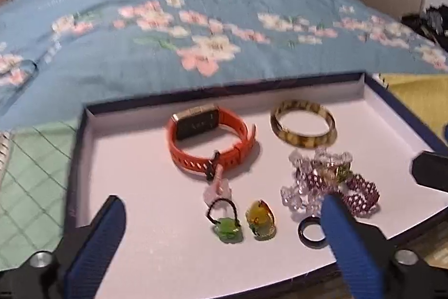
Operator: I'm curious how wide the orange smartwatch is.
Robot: ~6.9 centimeters
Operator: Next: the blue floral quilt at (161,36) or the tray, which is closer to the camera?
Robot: the tray
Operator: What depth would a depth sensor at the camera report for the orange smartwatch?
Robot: ~25.3 centimeters
